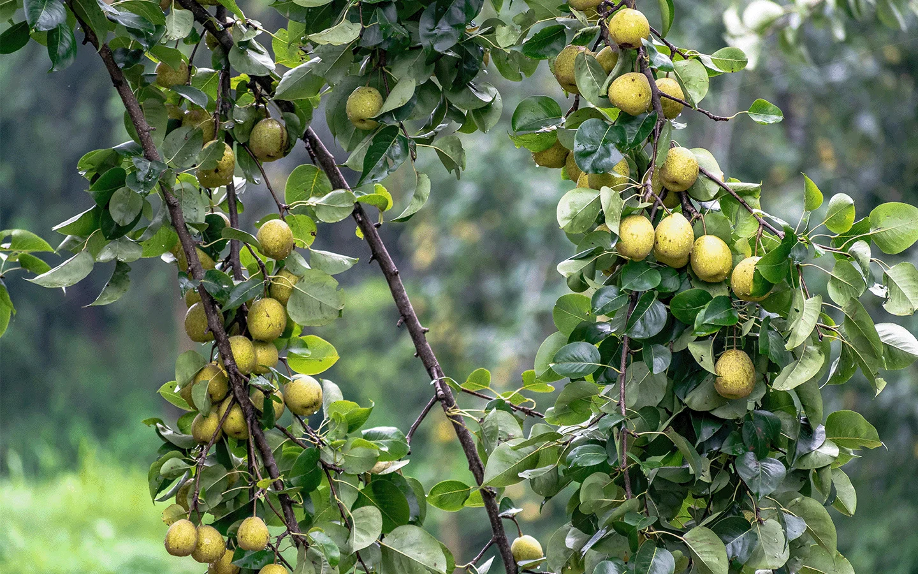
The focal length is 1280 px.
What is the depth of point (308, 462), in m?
1.424
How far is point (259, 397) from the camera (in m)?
1.503
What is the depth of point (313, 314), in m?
1.486
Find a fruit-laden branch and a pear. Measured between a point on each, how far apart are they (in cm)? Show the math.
Fruit-laden branch: pixel (196, 270), depth ≈ 144.6 cm
Pear: pixel (673, 241), depth ≈ 131.4 cm
Gap across the image ≈ 51.9 cm
Depth gap = 144.6 - 131.4 = 13.2 cm
Distance = √(gap across the image² + depth gap²) = √(51.9² + 13.2²) = 53.6 cm
